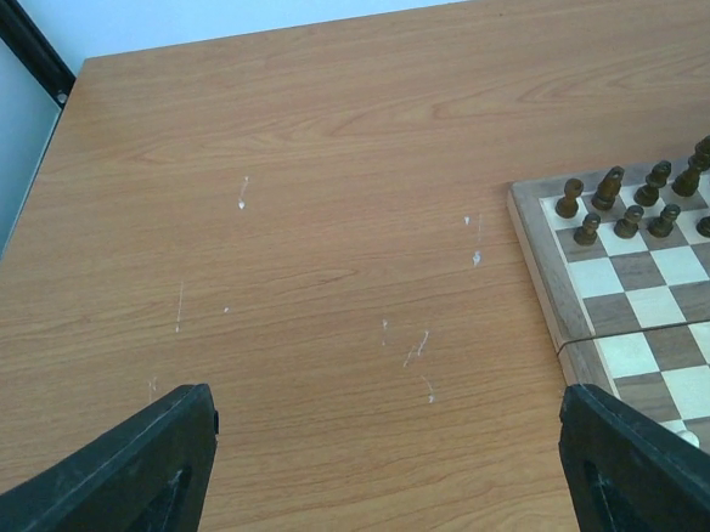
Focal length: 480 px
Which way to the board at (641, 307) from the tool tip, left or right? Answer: Right, I think.
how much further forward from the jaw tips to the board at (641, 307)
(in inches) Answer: Roughly 8.0 in.
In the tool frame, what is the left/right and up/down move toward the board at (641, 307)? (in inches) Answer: It's 6.8 in to the right and 4.1 in down in the gripper's frame.
